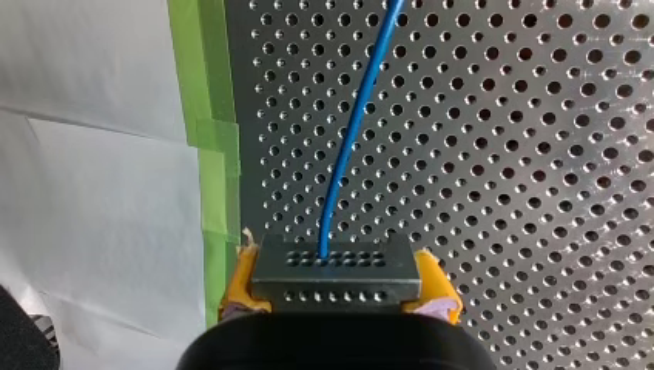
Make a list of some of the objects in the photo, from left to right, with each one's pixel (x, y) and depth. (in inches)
white paper sheet: [102, 63], 16.1 in
white paper sheet: [105, 225], 19.5 in
green tape: [198, 26], 14.3 in
perforated metal sheet: [511, 141], 12.8 in

